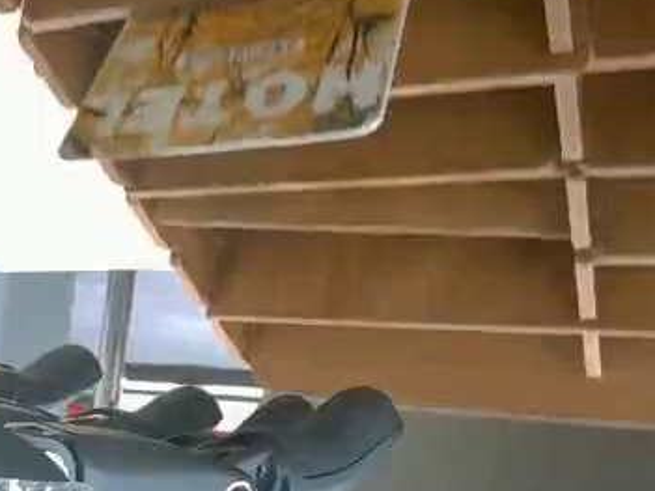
### Tell me how far into the scene the spot at pixel (310, 161) sits, measured from the camera.
about 17.6 centimetres

### depth check: the spot at pixel (10, 303) vs the spot at pixel (405, 103), which is farther
the spot at pixel (10, 303)

### Estimate, in the real 3D scene, the distance from the spot at pixel (603, 112) to the spot at pixel (10, 303).
about 152.8 centimetres

### What's the z-distance of the spot at pixel (413, 144) from the camera?
about 17.0 centimetres

### Which one's further back, the spot at pixel (497, 196) or the spot at pixel (96, 213)?
the spot at pixel (96, 213)

### What's the camera depth reading for the spot at pixel (603, 112)?
about 16.2 centimetres

### Estimate how far the spot at pixel (310, 161) lies from the spot at pixel (405, 103) in the physical scene.
about 2.3 centimetres

